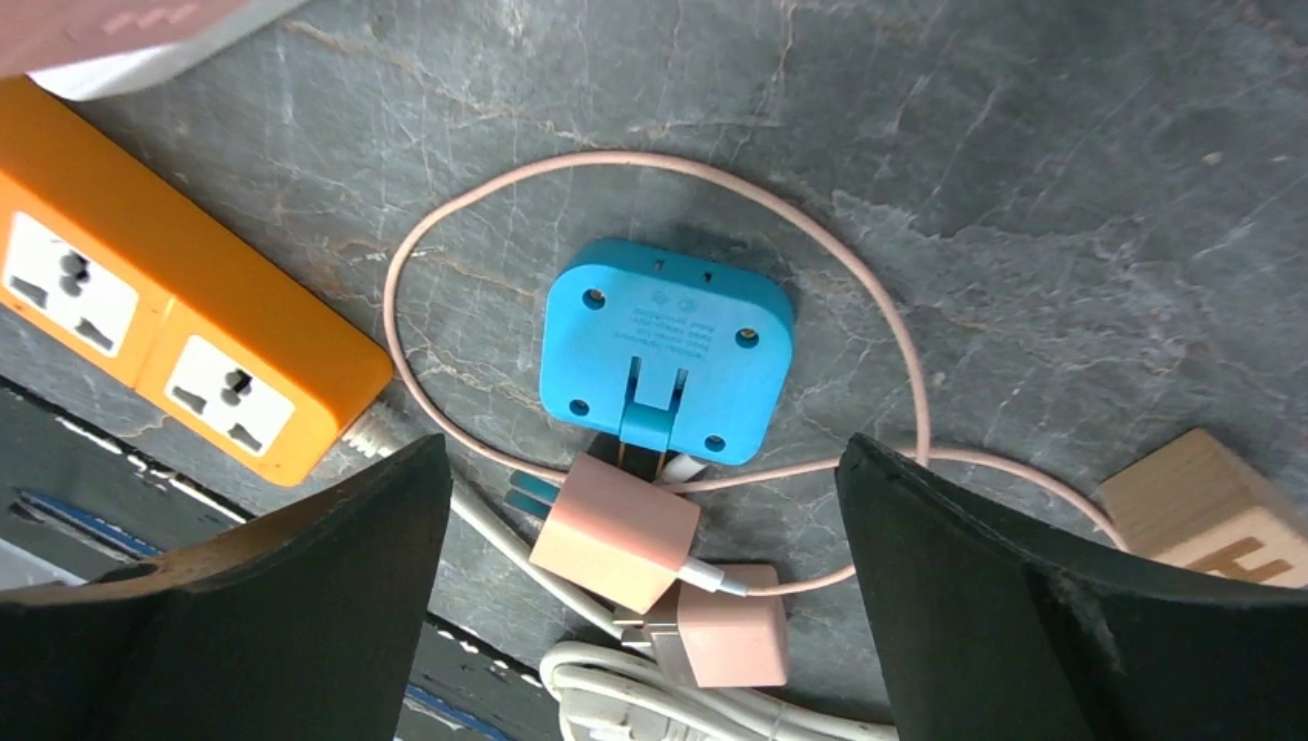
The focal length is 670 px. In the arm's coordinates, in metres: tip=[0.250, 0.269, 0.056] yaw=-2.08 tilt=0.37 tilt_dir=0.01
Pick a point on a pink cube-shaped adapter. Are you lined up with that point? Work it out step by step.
Pink cube-shaped adapter: at (619, 525)
Going straight down, the gripper lands at: (668, 369)
Gap right in the image: about -0.012 m
Gap up in the image: about -0.047 m
Image right, in the arm's axes = (cos(yaw), sin(yaw)) = (cos(-2.08), sin(-2.08)) = (-0.487, -0.873)
Image up, in the arm's axes = (-sin(yaw), cos(yaw)) = (0.873, -0.487)
Move = gap right * image right + gap up * image up = -0.012 * (-0.487, -0.873) + (-0.047) * (0.873, -0.487) = (-0.035, 0.033) m
Target = tip + move = (0.250, 0.269) + (-0.035, 0.033) = (0.215, 0.302) m
Distance to move = sqrt((-0.035)^2 + 0.033^2) = 0.048 m
Lined up (within 0.02 m)? 0.048 >= 0.02, so no
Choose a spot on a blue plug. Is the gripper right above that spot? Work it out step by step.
Blue plug: at (670, 324)
Going straight down, the gripper lands at: (668, 369)
Gap right in the image: about 0.000 m
Gap up in the image: about 0.014 m
Image right, in the arm's axes = (cos(yaw), sin(yaw)) = (cos(-2.08), sin(-2.08)) = (-0.487, -0.873)
Image up, in the arm's axes = (-sin(yaw), cos(yaw)) = (0.873, -0.487)
Move = gap right * image right + gap up * image up = 0.000 * (-0.487, -0.873) + 0.014 * (0.873, -0.487) = (0.012, -0.007) m
Target = tip + move = (0.250, 0.269) + (0.012, -0.007) = (0.262, 0.262) m
Distance to move = sqrt(0.012^2 + (-0.007)^2) = 0.014 m
Lined up (within 0.02 m)? 0.014 < 0.02, so yes
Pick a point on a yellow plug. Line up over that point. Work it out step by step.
Yellow plug: at (133, 278)
Going straight down, the gripper lands at: (668, 369)
Gap right in the image: about -0.142 m
Gap up in the image: about 0.021 m
Image right, in the arm's axes = (cos(yaw), sin(yaw)) = (cos(-2.08), sin(-2.08)) = (-0.487, -0.873)
Image up, in the arm's axes = (-sin(yaw), cos(yaw)) = (0.873, -0.487)
Move = gap right * image right + gap up * image up = -0.142 * (-0.487, -0.873) + 0.021 * (0.873, -0.487) = (0.087, 0.114) m
Target = tip + move = (0.250, 0.269) + (0.087, 0.114) = (0.337, 0.383) m
Distance to move = sqrt(0.087^2 + 0.114^2) = 0.143 m
Lined up before the move (within 0.02 m)? 0.143 >= 0.02, so no
